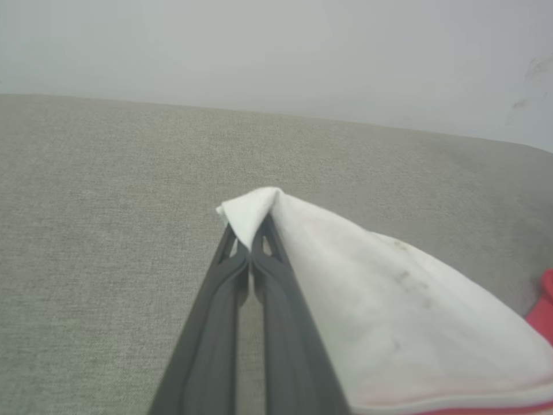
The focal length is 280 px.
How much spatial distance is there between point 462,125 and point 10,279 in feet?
2.843

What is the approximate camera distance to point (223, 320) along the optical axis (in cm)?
6.3

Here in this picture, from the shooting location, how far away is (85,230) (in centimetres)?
20.6

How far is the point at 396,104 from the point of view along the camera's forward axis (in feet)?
2.072

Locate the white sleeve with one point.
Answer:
(357, 288)

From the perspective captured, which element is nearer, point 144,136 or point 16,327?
point 16,327

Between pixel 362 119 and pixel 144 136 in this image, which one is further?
pixel 362 119

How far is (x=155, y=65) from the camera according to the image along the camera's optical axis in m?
0.496

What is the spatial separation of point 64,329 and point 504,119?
3.084 ft

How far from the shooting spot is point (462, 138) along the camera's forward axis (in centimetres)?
47.2

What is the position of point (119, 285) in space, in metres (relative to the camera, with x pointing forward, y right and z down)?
(0.183, -0.104, 0.052)

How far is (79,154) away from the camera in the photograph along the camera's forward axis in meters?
0.265

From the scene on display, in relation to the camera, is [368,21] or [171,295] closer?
[171,295]

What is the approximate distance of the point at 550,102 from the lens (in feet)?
2.292

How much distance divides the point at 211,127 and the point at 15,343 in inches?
10.79

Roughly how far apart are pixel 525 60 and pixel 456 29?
21.2 cm

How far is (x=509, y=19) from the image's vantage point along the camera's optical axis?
53.8 centimetres

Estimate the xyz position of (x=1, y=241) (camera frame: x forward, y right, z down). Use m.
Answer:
(0.186, -0.194, 0.024)
